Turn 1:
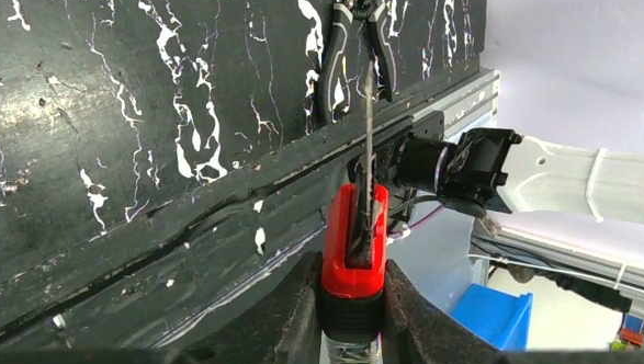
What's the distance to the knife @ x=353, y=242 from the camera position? roughly 116 mm
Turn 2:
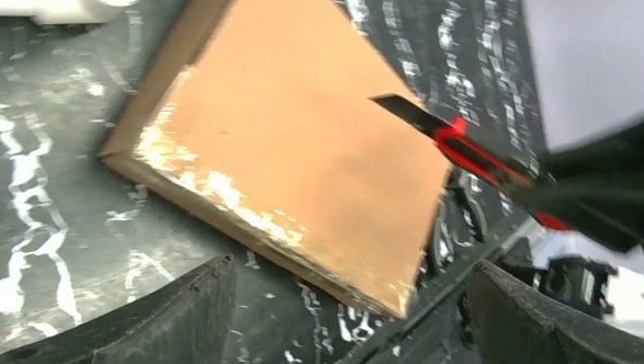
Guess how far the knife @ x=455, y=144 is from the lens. roughly 288 mm
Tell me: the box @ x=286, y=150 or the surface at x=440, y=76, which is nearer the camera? the box @ x=286, y=150
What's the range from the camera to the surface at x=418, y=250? roughly 422 mm
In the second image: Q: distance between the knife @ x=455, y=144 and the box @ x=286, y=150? roughly 113 mm
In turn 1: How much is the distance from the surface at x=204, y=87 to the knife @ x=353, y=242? roughly 260 mm
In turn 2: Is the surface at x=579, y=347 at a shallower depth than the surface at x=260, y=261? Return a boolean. true
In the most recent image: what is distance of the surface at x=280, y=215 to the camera roughly 320 mm
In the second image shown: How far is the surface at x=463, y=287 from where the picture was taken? roughly 589 mm
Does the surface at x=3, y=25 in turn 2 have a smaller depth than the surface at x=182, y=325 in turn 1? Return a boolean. true
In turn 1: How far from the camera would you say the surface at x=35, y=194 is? roughly 275 mm
